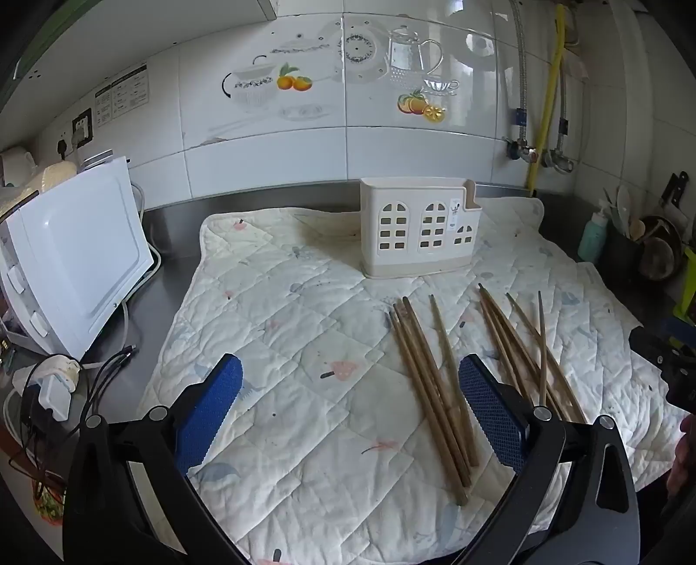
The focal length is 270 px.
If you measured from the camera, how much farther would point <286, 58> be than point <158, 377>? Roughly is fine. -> Roughly 12 cm
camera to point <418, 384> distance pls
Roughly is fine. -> Roughly 24 cm
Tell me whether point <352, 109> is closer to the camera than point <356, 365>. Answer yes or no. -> No
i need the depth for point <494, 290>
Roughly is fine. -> Roughly 38 cm
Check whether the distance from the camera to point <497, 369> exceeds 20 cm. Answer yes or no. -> Yes
